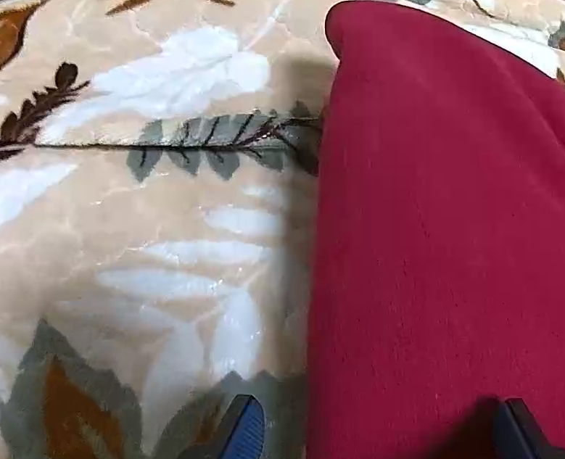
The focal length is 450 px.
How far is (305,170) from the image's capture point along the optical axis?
0.22 m

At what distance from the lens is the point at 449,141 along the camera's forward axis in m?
0.15

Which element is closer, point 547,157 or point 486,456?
point 486,456

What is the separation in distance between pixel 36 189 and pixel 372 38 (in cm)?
16.9

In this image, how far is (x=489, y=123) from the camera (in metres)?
0.16

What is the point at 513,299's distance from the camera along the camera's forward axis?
0.13 meters

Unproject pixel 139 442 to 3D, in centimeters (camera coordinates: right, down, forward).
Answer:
(-5.3, 7.0, 13.8)

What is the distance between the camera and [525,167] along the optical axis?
154 mm

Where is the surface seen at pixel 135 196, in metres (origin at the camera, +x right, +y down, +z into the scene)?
(-0.068, -0.016, 0.200)

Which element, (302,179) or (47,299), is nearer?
(47,299)

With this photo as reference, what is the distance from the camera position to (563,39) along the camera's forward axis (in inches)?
13.99

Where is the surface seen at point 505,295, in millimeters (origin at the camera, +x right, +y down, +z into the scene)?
(69, 20, 127)

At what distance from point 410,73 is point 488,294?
3.83 inches

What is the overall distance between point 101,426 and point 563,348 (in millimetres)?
161

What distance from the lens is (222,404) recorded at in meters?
0.15

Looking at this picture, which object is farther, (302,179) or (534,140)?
(302,179)

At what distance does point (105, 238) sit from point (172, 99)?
91 mm

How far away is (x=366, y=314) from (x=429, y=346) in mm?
21

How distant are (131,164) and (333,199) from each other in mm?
111

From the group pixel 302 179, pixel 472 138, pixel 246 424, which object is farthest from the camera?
pixel 302 179

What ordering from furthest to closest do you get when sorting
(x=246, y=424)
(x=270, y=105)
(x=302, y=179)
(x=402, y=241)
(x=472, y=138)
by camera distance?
(x=270, y=105), (x=302, y=179), (x=472, y=138), (x=402, y=241), (x=246, y=424)

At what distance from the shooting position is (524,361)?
11.7 cm

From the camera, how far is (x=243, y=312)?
0.17 m
